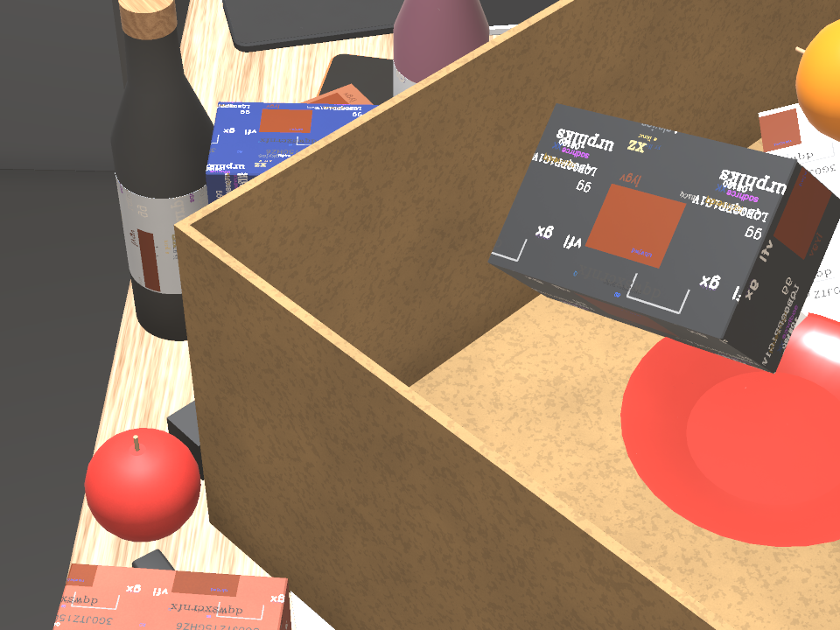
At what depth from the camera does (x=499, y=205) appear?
0.99m

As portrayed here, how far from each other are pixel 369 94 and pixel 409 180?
329mm

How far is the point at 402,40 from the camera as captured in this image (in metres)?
1.05

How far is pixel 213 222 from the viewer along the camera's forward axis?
0.81m

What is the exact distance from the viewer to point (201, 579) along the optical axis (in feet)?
2.37

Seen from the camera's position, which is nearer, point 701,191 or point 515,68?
point 701,191

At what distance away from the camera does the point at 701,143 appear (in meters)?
0.85

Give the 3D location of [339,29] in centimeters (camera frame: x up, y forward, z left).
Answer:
(21.6, 128.4, 6.1)

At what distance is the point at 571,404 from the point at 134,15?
34.1 cm

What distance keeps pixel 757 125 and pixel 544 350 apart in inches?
10.31

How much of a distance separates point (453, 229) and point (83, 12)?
1163 millimetres

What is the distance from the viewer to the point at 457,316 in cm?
102.1

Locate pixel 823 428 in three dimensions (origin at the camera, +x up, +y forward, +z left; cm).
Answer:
(-5.8, 86.6, -20.6)

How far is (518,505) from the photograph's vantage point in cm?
69.5

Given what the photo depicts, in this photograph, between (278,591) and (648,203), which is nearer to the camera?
(278,591)

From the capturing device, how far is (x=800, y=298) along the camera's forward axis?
2.798 ft

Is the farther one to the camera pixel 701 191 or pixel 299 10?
pixel 299 10
